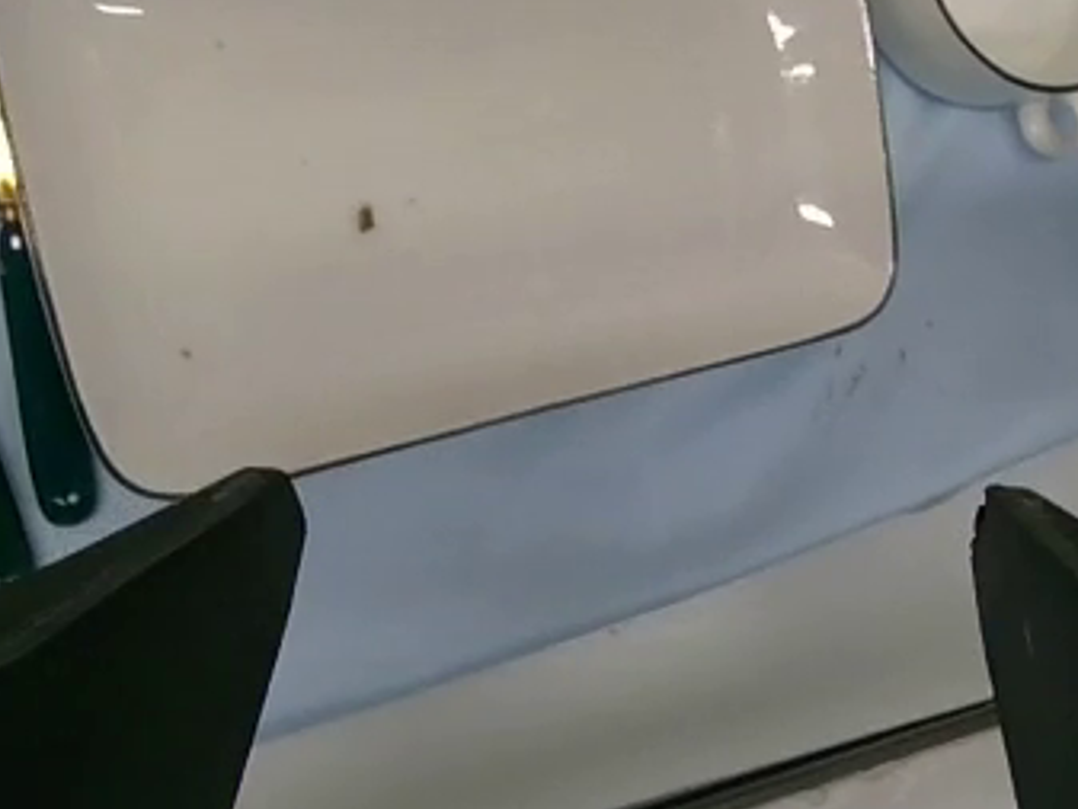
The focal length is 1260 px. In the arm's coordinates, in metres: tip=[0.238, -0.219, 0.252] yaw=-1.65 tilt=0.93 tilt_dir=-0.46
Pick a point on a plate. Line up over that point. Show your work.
Plate: at (404, 158)
Spot straight below the gripper: (301, 389)
Error right in the image ≈ 0.029 m
Error up in the image ≈ 0.065 m
Image right, in the arm's axes = (cos(yaw), sin(yaw)) = (cos(-1.65), sin(-1.65)) = (-0.079, -0.997)
Image up, in the arm's axes = (-sin(yaw), cos(yaw)) = (0.997, -0.079)
Move = error right · image right + error up · image up = 0.029 · (-0.079, -0.997) + 0.065 · (0.997, -0.079) = (0.063, -0.034) m
Goal = tip + move = (0.238, -0.219) + (0.063, -0.034) = (0.301, -0.253) m
Distance to move = √(0.063² + (-0.034)²) = 0.072 m
Lined up already (within 0.02 m)? 0.072 ≥ 0.02, so no
